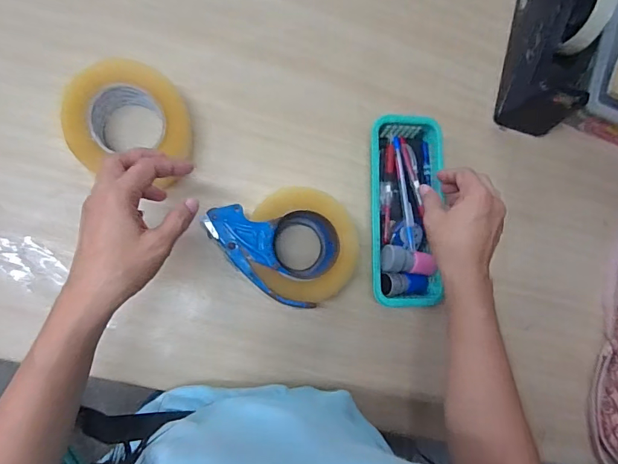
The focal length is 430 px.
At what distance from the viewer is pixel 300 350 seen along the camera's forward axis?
1.721 ft

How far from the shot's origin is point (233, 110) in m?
0.56

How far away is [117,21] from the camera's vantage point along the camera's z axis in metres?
0.54

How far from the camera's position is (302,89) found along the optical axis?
587 mm

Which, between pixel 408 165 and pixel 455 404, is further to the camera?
pixel 408 165

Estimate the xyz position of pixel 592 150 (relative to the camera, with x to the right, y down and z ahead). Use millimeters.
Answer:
(399, -112, 648)

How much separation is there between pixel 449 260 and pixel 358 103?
0.883ft

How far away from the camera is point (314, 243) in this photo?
1.813 ft

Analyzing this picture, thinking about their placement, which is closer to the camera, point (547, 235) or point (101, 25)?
point (101, 25)

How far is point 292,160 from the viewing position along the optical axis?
0.57 meters

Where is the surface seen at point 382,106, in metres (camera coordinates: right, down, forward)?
(0.096, -0.162, 0.595)

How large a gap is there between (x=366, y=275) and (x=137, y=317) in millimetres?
283

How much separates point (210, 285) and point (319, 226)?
14.9 centimetres

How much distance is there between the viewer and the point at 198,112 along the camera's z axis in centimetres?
54.5

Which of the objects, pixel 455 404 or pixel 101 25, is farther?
pixel 101 25

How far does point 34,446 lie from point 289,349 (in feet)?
0.97

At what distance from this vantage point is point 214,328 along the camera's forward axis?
50.6cm

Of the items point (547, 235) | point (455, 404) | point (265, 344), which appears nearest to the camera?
point (455, 404)

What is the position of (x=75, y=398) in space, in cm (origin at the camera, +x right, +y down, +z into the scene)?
(-17.2, 12.2, 29.9)

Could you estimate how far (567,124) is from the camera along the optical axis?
0.65 meters

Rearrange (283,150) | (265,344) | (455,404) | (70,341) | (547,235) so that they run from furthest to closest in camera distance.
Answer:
(547,235), (283,150), (265,344), (455,404), (70,341)

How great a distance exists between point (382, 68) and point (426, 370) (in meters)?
0.40

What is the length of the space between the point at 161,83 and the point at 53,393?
1.101ft
